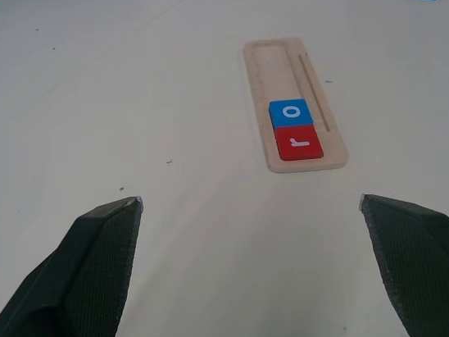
<question>Can you tell me if the red block located at column 297, row 142 is too wide for a gripper that opens to 0.7 inches?
1. Yes 2. No</question>
<answer>1</answer>
<question>Would the gripper, opening to 0.83 inches, be wide enough for the blue block located at column 287, row 113?
1. Yes 2. No</question>
<answer>2</answer>
<question>right or left: to end up in the horizontal centre of the frame, which way does the red block located at column 297, row 142 move?
1. left 2. right</question>
<answer>1</answer>
